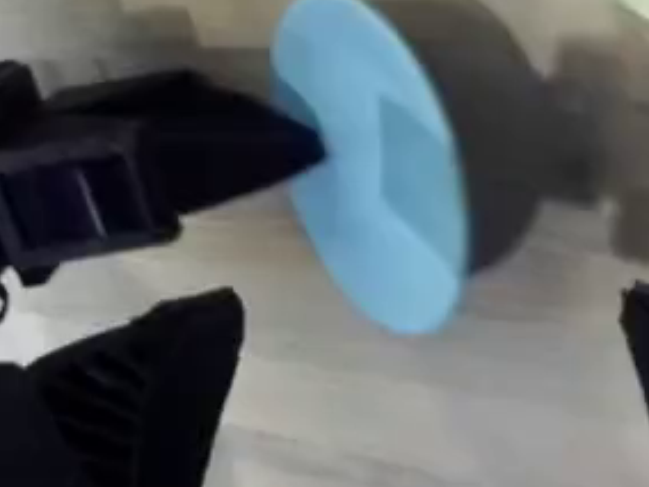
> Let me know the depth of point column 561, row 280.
That's 0.283 m.
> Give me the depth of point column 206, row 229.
It's about 0.368 m away.
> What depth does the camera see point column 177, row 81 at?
It's roughly 0.324 m from the lens.
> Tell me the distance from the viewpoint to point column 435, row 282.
The camera is 0.261 m from point column 435, row 282.
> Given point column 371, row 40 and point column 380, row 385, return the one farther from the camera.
Point column 380, row 385 is the more distant one.
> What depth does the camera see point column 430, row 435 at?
0.351 m from the camera.
